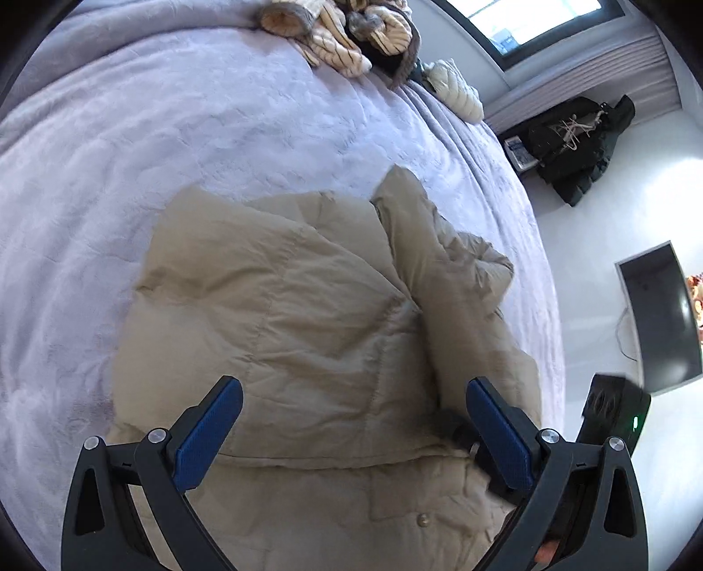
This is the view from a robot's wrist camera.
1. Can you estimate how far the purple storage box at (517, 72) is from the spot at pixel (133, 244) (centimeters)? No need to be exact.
Not in view
